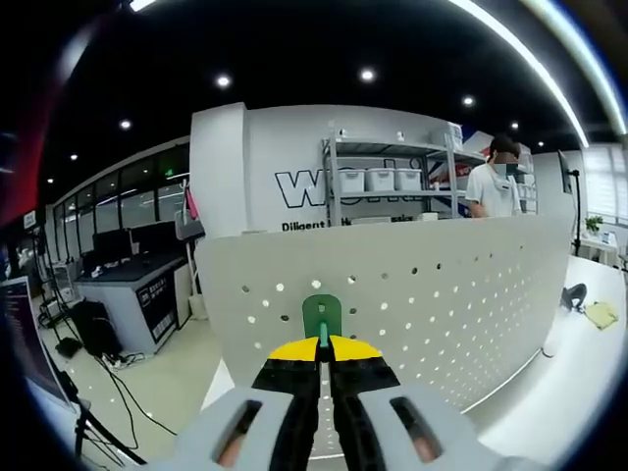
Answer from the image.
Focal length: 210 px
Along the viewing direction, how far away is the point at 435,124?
2614 millimeters
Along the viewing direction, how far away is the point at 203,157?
2053 millimeters
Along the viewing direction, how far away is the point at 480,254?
158 millimeters
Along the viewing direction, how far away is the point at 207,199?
2130 millimeters
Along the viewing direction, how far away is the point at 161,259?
1729 millimeters
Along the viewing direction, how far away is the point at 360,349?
84 millimeters
